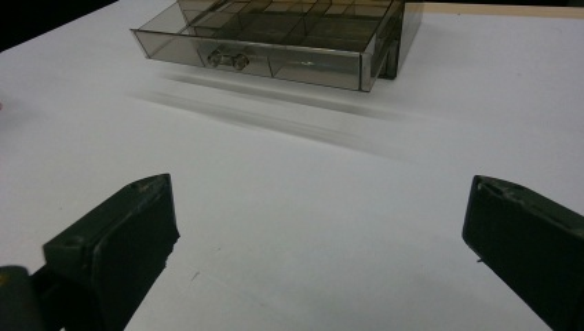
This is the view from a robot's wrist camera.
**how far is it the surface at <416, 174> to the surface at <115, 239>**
17.5 centimeters

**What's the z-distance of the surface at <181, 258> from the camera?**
17.1 centimeters

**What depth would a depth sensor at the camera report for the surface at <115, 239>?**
6.1 centimeters

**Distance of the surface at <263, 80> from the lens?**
29.8 centimeters

